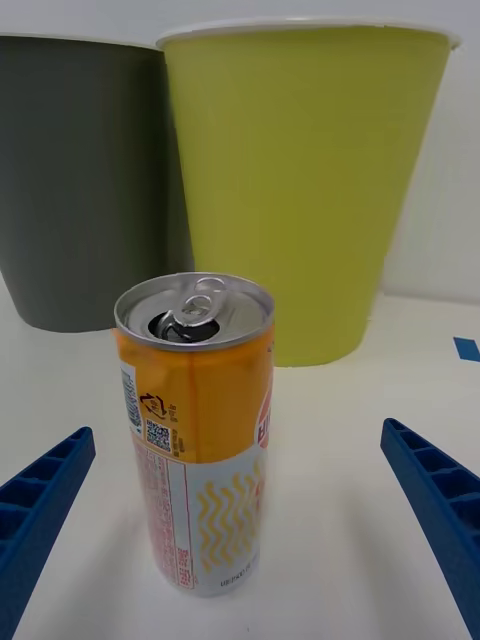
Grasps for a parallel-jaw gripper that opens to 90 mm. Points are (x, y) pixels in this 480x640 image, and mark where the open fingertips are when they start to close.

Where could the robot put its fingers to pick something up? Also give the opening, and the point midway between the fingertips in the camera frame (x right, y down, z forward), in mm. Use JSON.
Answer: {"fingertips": [[92, 383], [300, 373]], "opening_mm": 73, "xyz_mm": [-13, 20, 139]}

